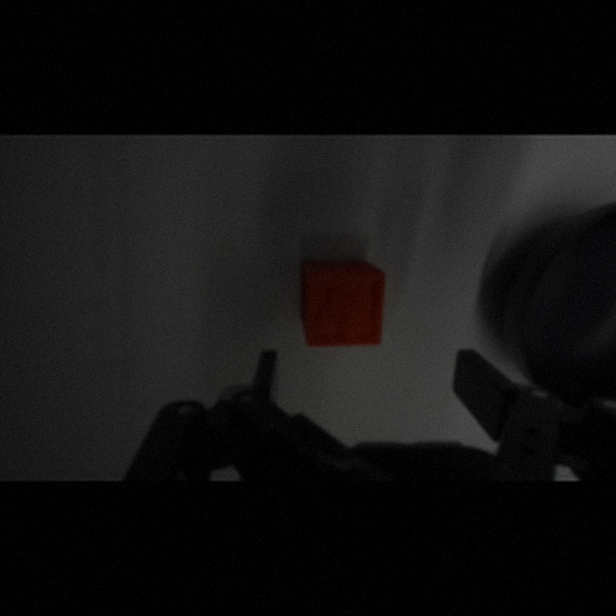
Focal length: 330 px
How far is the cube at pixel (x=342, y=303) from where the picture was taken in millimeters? 230
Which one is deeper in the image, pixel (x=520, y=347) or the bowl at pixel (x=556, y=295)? bowl at pixel (x=556, y=295)
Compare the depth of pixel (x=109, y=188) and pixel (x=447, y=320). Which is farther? pixel (x=447, y=320)
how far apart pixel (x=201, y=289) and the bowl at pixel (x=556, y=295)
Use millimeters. 304
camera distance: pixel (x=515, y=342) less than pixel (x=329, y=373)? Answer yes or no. yes
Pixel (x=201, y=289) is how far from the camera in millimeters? 271
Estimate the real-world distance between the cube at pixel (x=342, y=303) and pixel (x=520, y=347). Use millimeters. 137
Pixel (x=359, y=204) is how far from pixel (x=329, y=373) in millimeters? 147
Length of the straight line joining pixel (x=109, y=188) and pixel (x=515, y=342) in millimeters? 324
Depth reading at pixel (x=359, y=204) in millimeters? 263
